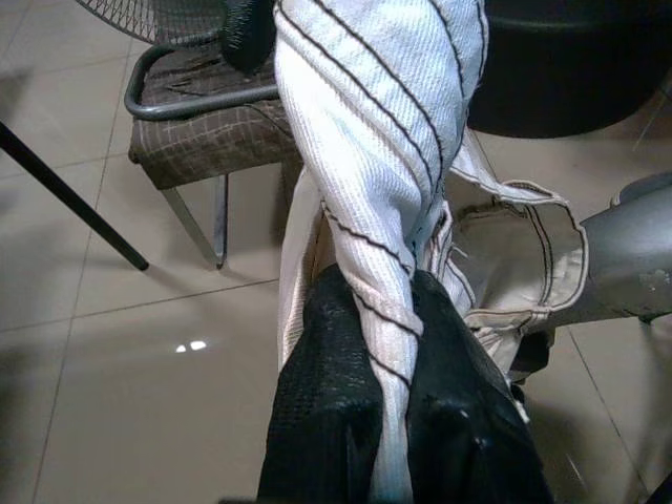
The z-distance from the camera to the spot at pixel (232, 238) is 43.2 in.
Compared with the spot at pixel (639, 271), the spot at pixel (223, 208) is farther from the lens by 32.0 in.
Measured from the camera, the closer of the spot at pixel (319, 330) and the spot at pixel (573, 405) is the spot at pixel (319, 330).
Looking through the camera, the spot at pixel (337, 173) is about 2.5 in away.
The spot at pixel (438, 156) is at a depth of 2.9 in.
